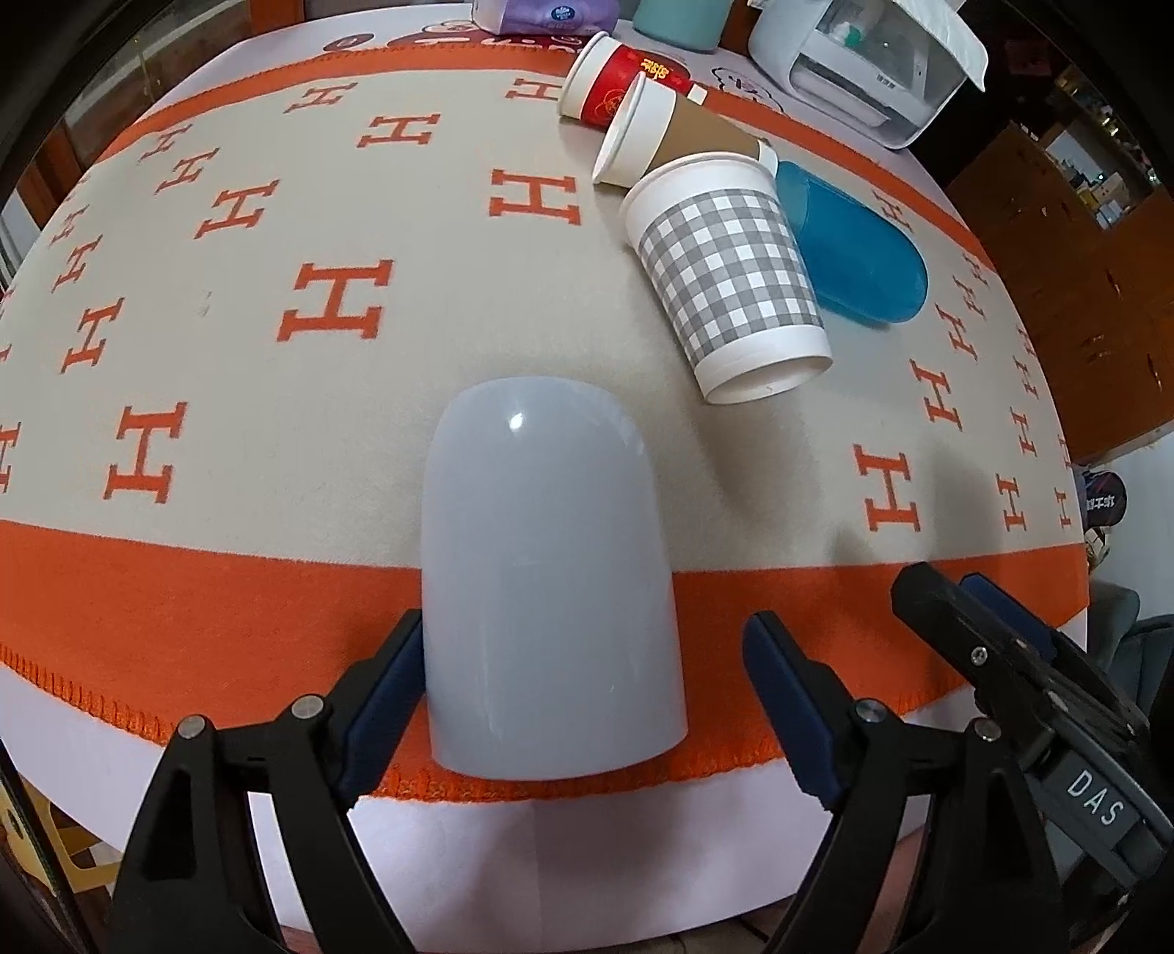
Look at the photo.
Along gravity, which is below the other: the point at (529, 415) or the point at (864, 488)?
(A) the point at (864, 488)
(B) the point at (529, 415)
(A) the point at (864, 488)
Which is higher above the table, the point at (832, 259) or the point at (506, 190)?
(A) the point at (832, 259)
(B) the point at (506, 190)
(A) the point at (832, 259)
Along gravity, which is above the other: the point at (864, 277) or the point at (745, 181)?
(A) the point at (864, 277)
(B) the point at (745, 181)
(B) the point at (745, 181)
